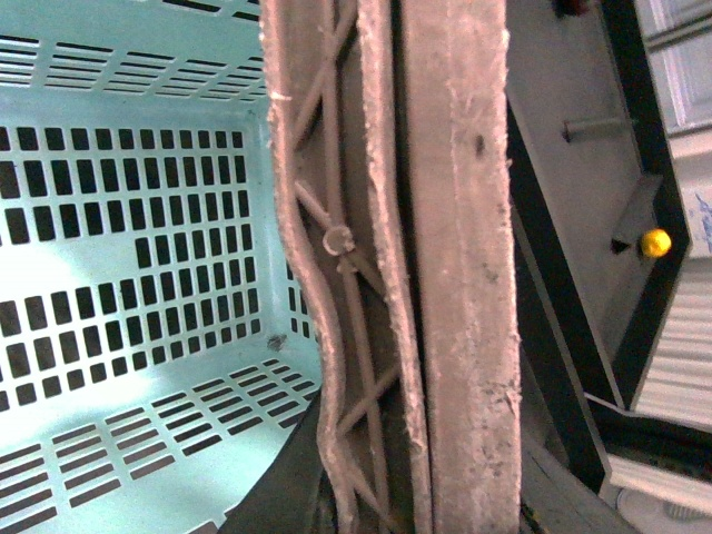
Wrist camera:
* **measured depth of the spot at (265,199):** 36.4 cm
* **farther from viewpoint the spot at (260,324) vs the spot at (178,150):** The spot at (260,324)
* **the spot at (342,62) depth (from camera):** 7.2 cm
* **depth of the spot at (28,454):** 27.1 cm
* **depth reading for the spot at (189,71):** 25.2 cm
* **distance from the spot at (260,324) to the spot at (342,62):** 32.3 cm
